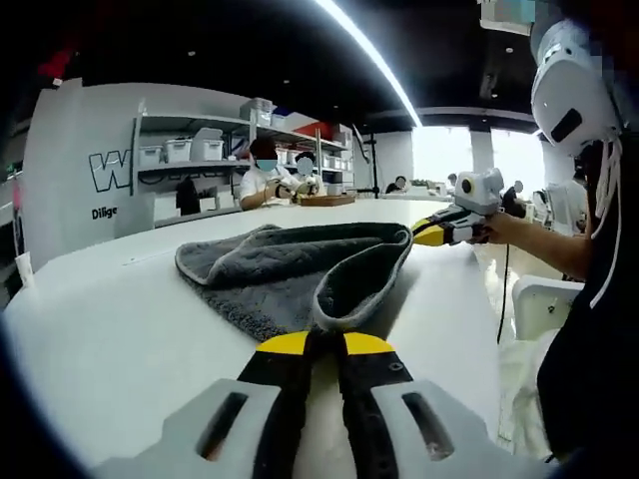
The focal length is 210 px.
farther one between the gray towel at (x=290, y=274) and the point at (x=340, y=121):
point at (x=340, y=121)
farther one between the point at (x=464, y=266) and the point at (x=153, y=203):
point at (x=153, y=203)
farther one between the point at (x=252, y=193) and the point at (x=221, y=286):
point at (x=252, y=193)
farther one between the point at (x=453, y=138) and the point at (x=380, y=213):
point at (x=453, y=138)
